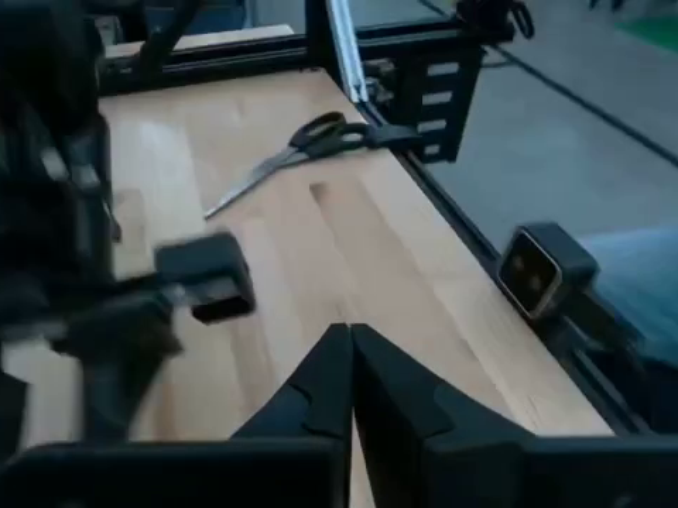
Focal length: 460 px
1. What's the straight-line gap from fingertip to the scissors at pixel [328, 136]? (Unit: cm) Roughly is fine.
roughly 36 cm
